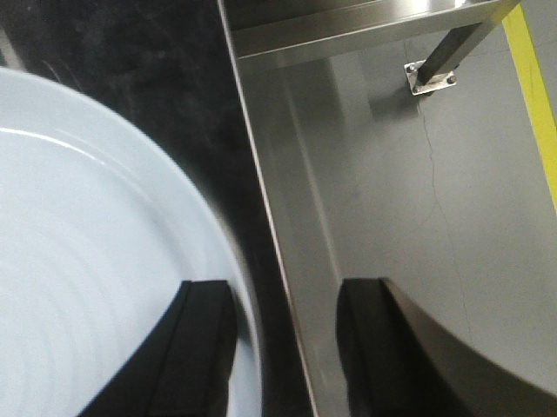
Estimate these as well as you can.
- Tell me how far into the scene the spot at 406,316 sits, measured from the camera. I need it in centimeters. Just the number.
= 9.5
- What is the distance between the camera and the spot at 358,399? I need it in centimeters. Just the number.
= 8.7
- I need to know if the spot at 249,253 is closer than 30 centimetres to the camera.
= Yes
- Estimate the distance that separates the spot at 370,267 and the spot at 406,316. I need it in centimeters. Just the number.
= 88.5
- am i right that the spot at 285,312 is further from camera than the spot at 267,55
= No
